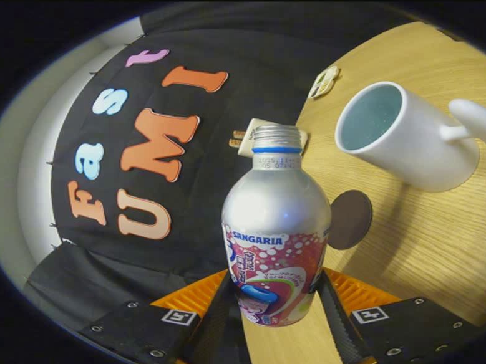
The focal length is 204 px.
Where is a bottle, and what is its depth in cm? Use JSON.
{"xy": [276, 230], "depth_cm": 9.3}
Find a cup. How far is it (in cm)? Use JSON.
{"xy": [401, 133], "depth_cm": 7.6}
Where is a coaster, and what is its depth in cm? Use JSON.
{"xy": [350, 219], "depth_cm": 20.2}
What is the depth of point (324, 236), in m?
0.106
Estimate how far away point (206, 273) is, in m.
0.930
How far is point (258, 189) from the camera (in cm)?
9.8
